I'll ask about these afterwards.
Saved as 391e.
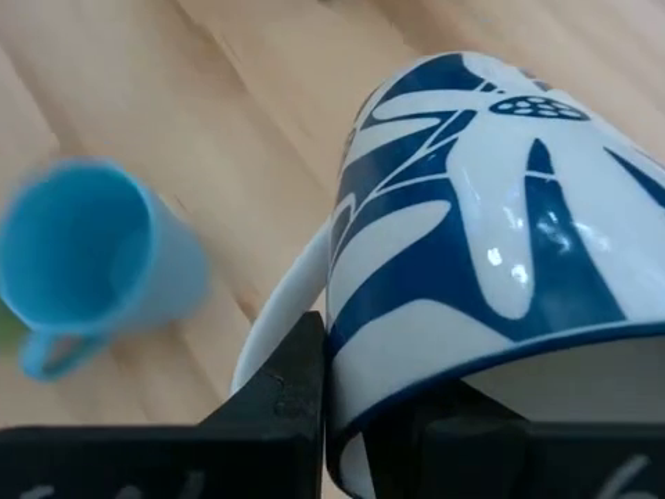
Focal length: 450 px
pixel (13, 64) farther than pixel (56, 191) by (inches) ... 5
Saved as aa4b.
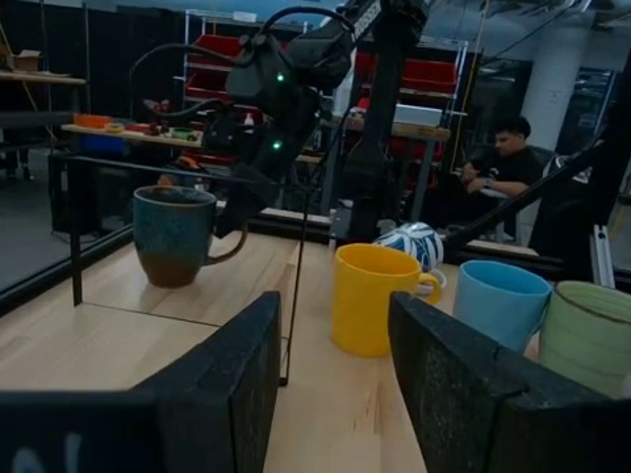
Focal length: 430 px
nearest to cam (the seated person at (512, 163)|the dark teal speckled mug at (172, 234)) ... dark teal speckled mug
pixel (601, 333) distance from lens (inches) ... 15
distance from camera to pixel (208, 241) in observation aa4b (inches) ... 21
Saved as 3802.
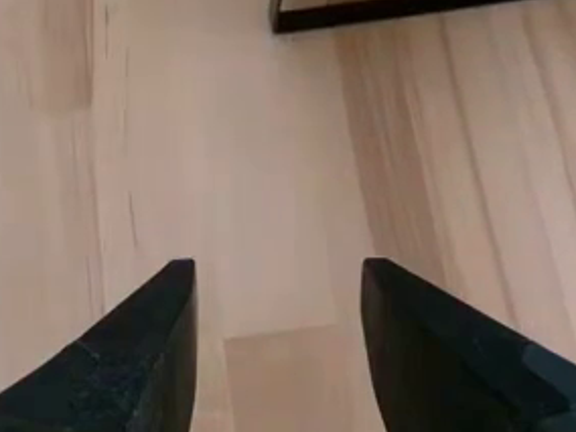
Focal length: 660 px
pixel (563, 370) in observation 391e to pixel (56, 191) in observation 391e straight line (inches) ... 10
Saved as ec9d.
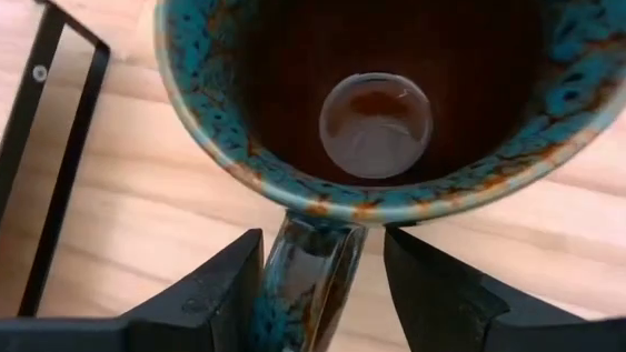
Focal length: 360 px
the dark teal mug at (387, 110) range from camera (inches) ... 6
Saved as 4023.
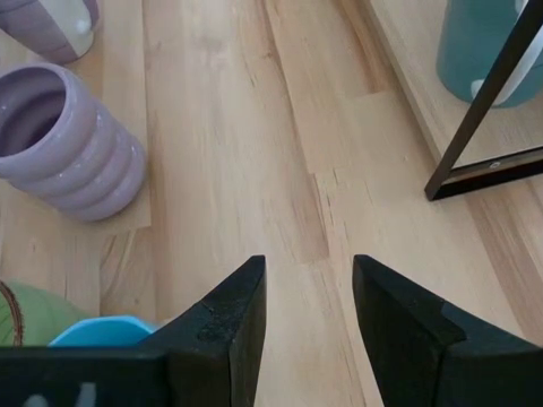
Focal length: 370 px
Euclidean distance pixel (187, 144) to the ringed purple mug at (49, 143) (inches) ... 5
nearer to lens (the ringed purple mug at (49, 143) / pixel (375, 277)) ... pixel (375, 277)
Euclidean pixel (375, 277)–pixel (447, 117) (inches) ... 8
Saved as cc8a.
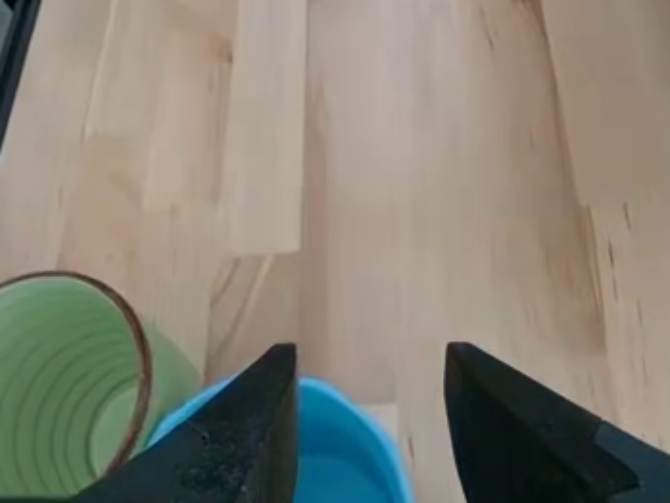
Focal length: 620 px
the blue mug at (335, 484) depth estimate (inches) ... 11
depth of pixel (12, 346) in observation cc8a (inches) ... 9
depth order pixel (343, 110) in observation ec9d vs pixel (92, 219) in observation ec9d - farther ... pixel (92, 219) in observation ec9d
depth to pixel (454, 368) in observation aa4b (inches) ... 3
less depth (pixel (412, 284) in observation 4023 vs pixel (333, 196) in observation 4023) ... pixel (412, 284) in observation 4023
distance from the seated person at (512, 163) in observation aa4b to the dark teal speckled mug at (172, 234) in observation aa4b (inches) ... 102
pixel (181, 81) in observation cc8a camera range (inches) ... 15
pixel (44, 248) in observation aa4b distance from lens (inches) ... 116
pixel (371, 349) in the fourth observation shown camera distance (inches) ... 7
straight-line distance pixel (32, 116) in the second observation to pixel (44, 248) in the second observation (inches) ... 56
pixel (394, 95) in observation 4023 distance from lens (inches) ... 13
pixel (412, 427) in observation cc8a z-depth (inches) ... 11
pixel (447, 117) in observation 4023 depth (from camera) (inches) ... 10
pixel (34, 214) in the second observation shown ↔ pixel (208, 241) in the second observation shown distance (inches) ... 148
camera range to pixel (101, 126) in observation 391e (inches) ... 13
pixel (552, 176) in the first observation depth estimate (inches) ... 3
